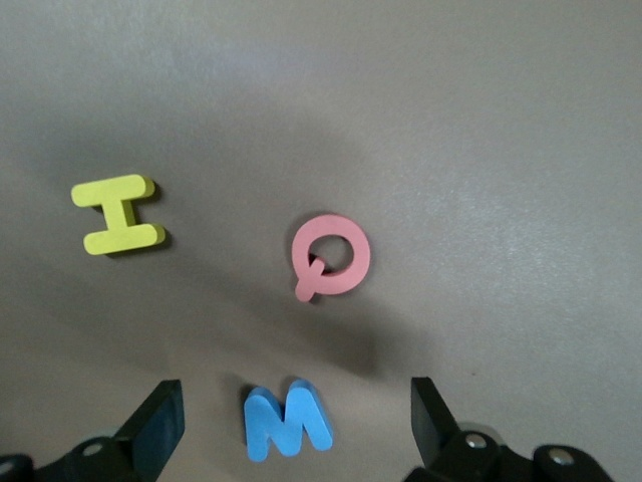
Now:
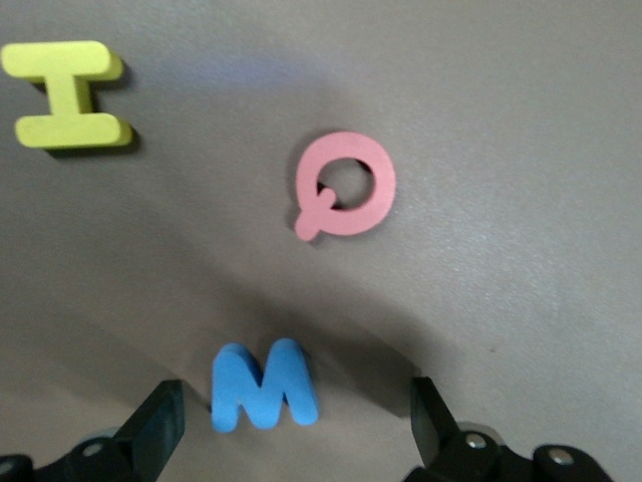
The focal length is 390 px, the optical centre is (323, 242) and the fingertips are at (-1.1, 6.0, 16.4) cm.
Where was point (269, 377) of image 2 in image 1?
[289, 412]
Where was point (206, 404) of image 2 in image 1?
[241, 439]
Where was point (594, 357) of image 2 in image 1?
[564, 372]
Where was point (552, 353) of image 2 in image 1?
[527, 371]
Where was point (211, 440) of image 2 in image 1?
[250, 470]
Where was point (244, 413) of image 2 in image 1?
[272, 443]
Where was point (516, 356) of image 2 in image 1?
[495, 377]
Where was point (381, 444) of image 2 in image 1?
[390, 462]
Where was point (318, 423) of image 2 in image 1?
[334, 447]
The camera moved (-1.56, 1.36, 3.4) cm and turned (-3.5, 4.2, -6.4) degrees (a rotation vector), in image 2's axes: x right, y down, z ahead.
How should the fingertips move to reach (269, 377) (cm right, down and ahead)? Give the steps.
Same point in image 1: (289, 412)
Lens distortion: small
Corrected for the turn = (289, 412) rotated by (3.5, -4.2, 6.4) degrees = (244, 380)
Shift in x = 244 - 269 = -25 px
Pixels from centre = 244 - 323 = -79 px
Depth = (focal length · move right - pixels from centre · move ahead) / shift = (390 · (-1.56) - (-79) · 3.4) / (-25) = (-608.4 - (-268.6)) / (-25) = -339.8 / (-25) = 13.6 cm
Right of the camera = (x - centre x) · depth / focal length = (269 - 323) · 13.6 / 390 = -1.9 cm
Down from the camera = (y - centre y) · depth / focal length = (377 - 242) · 13.6 / 390 = 4.7 cm
From the fingertips = (right, down, depth) - fingertips = (-1.9, 4.7, 13.6) - (-1.1, 6.0, 16.4) = (-0.8, -1.3, -2.8) cm
Would closing now pinch that exact spot? maybe
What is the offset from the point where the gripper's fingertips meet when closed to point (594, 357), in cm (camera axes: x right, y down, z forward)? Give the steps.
Same point in image 1: (564, 372)
Lens distortion: small
Corrected for the turn = (564, 372) rotated by (3.5, -4.2, 6.4) degrees = (509, 364)
Shift in x = 509 - 594 = -85 px
Pixels from centre = 509 - 323 = 186 px
Depth = (focal length · move right - pixels from centre · move ahead) / shift = (390 · (-1.56) - 186 · 3.4) / (-85) = (-608.4 - 632.4) / (-85) = -1240.8 / (-85) = 14.6 cm
Right of the camera ≈ 10.3 cm
Down from the camera ≈ 4.4 cm
From the fingertips = (right, down, depth) - fingertips = (10.3, 4.4, 14.6) - (-1.1, 6.0, 16.4) = (11.4, -1.6, -1.8) cm
Would closing now pinch that exact spot? no
